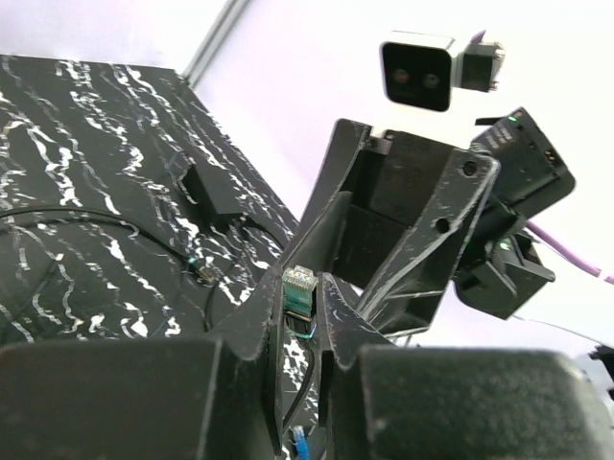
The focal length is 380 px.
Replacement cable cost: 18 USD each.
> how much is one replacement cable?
A replacement cable is 18 USD.
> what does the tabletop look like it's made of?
Marble, or a marble-look surface
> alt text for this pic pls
Wrist view of black gripper jaws around a small connector, with a robot arm and cables over a dark veined tabletop.
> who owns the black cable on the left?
Can't tell from the photo, nothing in view shows who owns it.
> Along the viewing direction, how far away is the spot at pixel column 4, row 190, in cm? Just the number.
42.8
